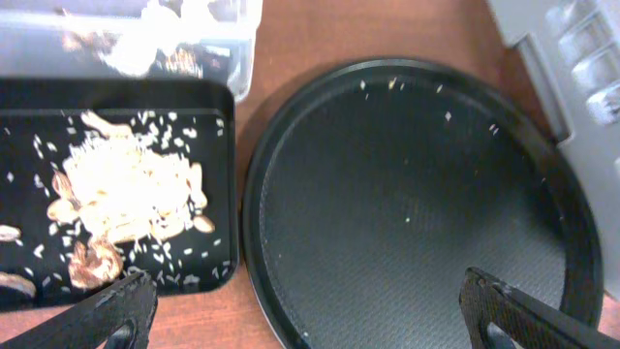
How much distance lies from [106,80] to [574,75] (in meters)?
0.48

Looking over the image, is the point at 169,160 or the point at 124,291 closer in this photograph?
the point at 124,291

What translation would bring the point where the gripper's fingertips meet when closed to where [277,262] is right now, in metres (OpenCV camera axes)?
(-0.029, 0.044, 0.187)

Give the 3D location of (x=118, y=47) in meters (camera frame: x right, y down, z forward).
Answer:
(-0.154, -0.103, 0.250)

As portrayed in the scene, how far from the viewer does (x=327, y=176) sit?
31.6 cm

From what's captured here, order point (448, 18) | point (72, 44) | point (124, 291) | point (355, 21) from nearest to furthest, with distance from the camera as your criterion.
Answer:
point (124, 291) → point (72, 44) → point (355, 21) → point (448, 18)

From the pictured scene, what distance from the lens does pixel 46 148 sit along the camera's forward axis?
0.28m

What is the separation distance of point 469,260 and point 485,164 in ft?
0.37

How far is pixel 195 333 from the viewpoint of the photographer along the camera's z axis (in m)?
0.26

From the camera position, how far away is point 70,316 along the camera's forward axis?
0.215 ft

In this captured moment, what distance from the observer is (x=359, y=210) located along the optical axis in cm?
31.1

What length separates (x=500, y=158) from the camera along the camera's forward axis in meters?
0.36

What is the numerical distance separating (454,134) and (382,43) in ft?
0.48

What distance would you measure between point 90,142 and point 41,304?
0.455 ft

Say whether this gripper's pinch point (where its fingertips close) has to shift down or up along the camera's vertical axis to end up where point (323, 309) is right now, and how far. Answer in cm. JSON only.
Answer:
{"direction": "down", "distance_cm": 8.4}

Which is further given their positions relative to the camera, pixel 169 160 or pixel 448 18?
pixel 448 18

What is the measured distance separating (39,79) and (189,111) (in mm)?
121

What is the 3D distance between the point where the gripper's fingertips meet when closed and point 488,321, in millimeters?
50

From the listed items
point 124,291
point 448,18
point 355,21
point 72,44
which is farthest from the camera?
point 448,18

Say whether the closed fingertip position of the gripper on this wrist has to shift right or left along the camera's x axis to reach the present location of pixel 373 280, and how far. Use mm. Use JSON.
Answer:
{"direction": "right", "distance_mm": 59}

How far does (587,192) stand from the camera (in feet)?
1.10

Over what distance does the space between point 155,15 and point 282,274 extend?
308mm

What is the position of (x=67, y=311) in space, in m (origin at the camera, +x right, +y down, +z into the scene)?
(-0.053, 0.030, 0.068)

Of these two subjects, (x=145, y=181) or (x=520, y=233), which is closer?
(x=145, y=181)

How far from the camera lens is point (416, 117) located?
14.07 inches

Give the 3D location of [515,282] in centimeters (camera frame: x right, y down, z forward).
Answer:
(20.6, 10.8, 31.3)

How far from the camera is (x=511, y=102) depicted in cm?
37.2
